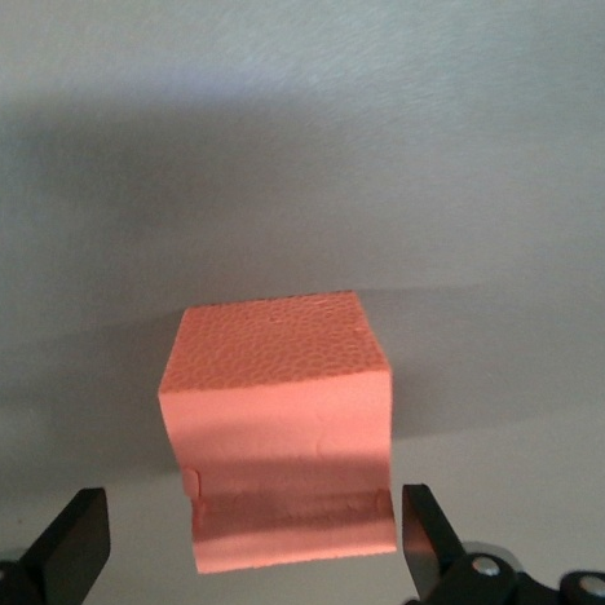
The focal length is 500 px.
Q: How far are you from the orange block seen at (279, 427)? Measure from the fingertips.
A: That's about 4.3 cm.
